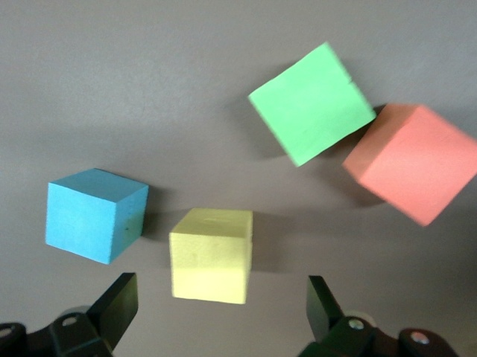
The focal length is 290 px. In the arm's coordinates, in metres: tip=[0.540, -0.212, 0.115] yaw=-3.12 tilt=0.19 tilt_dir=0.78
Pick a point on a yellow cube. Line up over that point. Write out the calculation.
Yellow cube: pixel (211, 241)
Going straight down, the gripper lands at: (237, 247)
Offset right in the picture ~ -0.020 m
Offset up in the picture ~ 0.003 m
Picture right, in the arm's axes = (cos(yaw), sin(yaw)) = (cos(-3.12), sin(-3.12)) = (-1.000, -0.022)
Picture up, in the arm's axes = (-sin(yaw), cos(yaw)) = (0.022, -1.000)
Move = offset right * picture right + offset up * picture up = -0.020 * (-1.000, -0.022) + 0.003 * (0.022, -1.000) = (0.020, -0.003) m
Goal = tip + move = (0.540, -0.212) + (0.020, -0.003) = (0.560, -0.215) m
Length of the move = sqrt(0.020**2 + (-0.003)**2) = 0.02022 m
Lined up already (within 0.02 m)? 0.02022 >= 0.02, so no
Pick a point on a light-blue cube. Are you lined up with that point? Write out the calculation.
Light-blue cube: pixel (97, 206)
Going straight down, the gripper lands at: (237, 247)
Offset right in the picture ~ -0.114 m
Offset up in the picture ~ 0.027 m
Picture right, in the arm's axes = (cos(yaw), sin(yaw)) = (cos(-3.12), sin(-3.12)) = (-1.000, -0.022)
Picture up, in the arm's axes = (-sin(yaw), cos(yaw)) = (0.022, -1.000)
Move = offset right * picture right + offset up * picture up = -0.114 * (-1.000, -0.022) + 0.027 * (0.022, -1.000) = (0.115, -0.024) m
Goal = tip + move = (0.540, -0.212) + (0.115, -0.024) = (0.655, -0.236) m
Length of the move = sqrt(0.115**2 + (-0.024)**2) = 0.117 m
Lined up (within 0.02 m)? 0.117 >= 0.02, so no
